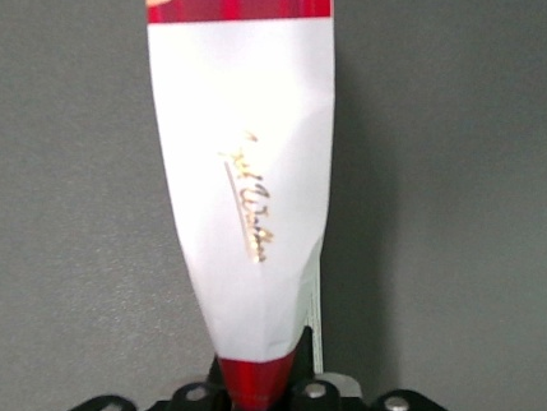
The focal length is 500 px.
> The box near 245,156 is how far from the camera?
The camera sees the box near 245,156 at a depth of 10.5 centimetres.
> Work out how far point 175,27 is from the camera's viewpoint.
In this image, the depth of point 175,27 is roughly 10.1 centimetres.
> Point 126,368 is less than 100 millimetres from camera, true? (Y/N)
N
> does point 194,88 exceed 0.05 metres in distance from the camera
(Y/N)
Y
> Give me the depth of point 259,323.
Point 259,323 is at a depth of 11.4 centimetres.
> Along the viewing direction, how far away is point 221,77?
The z-distance from the camera to point 221,77 is 10.2 centimetres.
